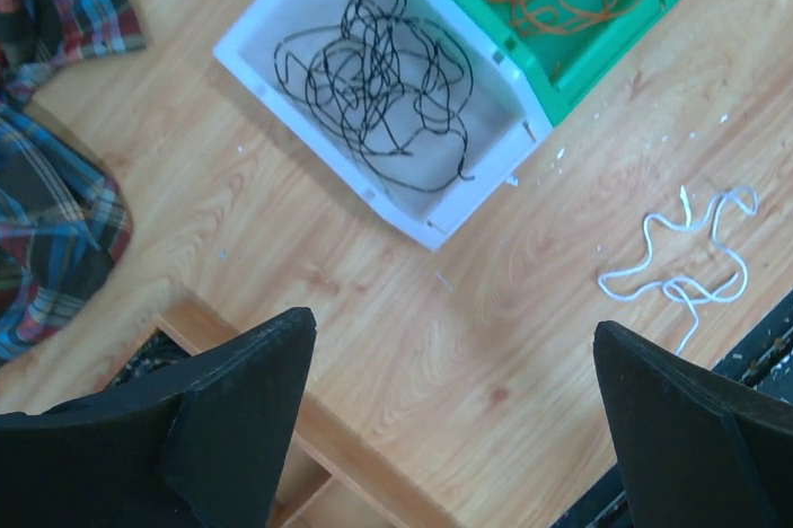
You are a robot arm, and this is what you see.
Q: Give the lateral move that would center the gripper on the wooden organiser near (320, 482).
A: 10.5 cm to the left
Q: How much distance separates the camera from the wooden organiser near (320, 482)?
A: Roughly 38.0 cm
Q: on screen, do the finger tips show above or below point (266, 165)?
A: Below
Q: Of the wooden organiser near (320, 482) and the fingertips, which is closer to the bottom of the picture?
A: The wooden organiser near (320, 482)
